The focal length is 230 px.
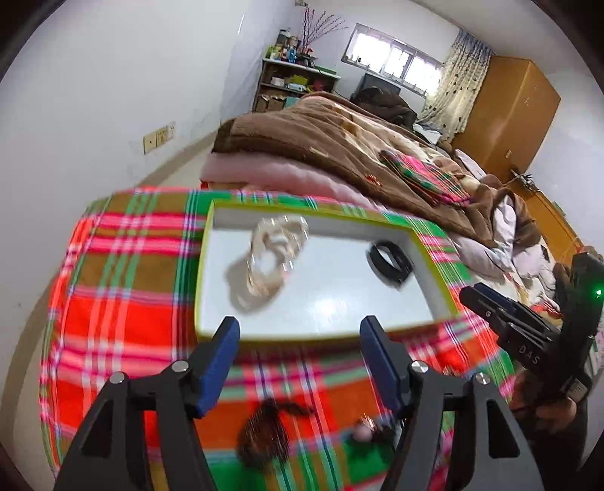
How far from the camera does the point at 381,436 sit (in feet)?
0.451

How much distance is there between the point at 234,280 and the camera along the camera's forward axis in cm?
21.5

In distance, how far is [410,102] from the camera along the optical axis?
1.900 meters

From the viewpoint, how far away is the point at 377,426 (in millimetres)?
149

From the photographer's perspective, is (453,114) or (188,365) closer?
(188,365)

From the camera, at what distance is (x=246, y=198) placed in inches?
11.69

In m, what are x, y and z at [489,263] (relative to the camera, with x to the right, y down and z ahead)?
(0.599, 0.009, 0.545)

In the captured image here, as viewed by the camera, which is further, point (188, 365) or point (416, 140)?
point (416, 140)

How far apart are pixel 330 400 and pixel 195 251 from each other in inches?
7.53

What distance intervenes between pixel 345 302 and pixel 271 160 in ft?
1.053

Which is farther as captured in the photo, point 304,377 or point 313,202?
point 313,202

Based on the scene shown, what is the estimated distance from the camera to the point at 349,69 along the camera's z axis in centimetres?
181.0

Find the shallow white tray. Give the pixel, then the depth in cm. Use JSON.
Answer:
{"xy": [332, 298], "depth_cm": 23.3}

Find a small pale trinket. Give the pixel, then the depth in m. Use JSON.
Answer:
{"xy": [364, 431], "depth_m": 0.140}

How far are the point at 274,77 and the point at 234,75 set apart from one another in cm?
66.4

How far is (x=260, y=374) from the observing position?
165 millimetres

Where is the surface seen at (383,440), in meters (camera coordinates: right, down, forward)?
(0.071, 0.151, 0.140)

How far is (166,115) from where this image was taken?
84.0 centimetres

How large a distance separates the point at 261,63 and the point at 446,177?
1893 millimetres
